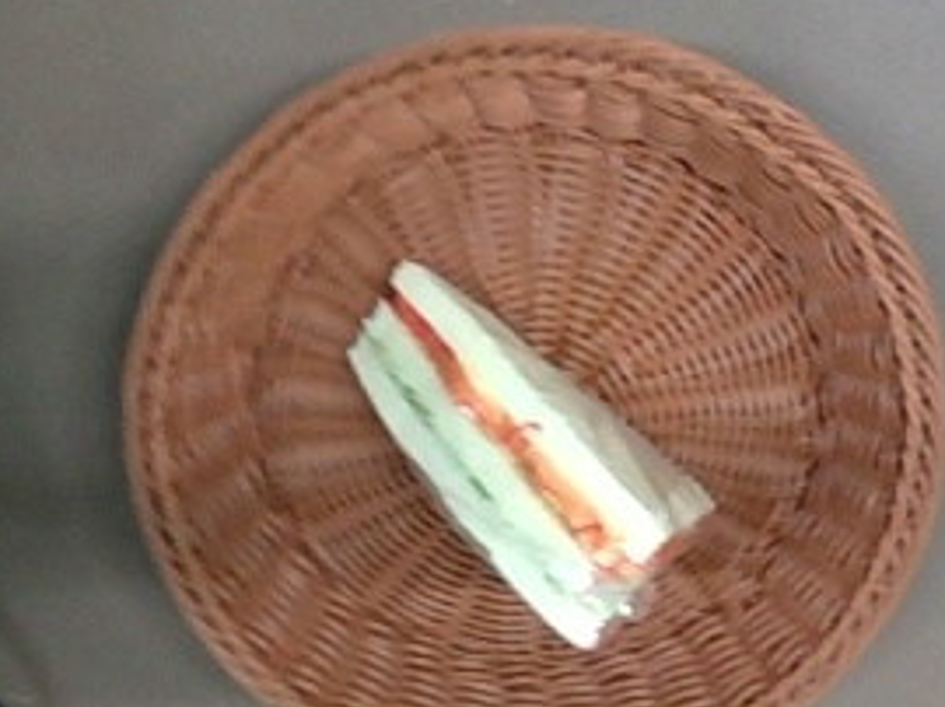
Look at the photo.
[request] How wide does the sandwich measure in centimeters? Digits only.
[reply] 6.1
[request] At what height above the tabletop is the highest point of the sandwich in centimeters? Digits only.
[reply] 12.4
